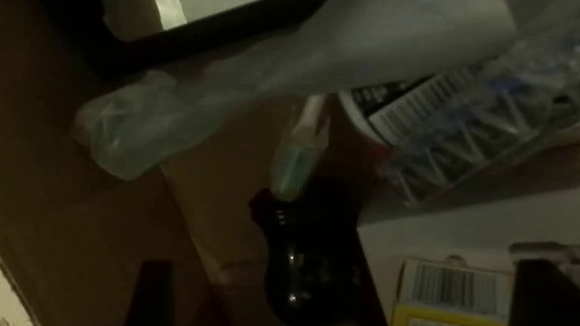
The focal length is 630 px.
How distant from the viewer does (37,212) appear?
188mm

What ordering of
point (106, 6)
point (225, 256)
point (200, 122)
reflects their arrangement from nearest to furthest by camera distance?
1. point (200, 122)
2. point (106, 6)
3. point (225, 256)

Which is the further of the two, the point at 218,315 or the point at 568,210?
the point at 218,315

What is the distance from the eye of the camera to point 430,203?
0.203 m

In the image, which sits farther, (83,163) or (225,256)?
(225,256)

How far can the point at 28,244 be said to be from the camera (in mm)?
182

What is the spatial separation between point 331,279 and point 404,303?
0.093 ft

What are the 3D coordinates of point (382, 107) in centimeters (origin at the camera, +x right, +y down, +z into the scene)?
(2.6, -1.6, 18.6)

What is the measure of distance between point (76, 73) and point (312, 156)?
3.52 inches

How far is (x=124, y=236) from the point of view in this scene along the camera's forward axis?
22.5 cm

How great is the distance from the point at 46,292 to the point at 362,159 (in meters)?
0.117

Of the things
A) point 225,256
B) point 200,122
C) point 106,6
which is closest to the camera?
point 200,122

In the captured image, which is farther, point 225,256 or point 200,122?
point 225,256

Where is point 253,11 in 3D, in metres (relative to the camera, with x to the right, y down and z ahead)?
(-0.012, -0.049, 0.209)

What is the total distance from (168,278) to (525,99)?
98 millimetres

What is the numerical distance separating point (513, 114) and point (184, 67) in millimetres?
113

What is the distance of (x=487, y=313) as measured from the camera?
204 millimetres

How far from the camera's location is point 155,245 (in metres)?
0.243

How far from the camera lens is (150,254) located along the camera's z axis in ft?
0.783

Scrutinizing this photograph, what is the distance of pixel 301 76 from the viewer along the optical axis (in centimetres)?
16.7

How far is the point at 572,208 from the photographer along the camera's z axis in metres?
0.190

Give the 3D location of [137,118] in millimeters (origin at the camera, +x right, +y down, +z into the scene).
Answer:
(-46, -13, 187)

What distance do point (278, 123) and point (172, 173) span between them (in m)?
0.052
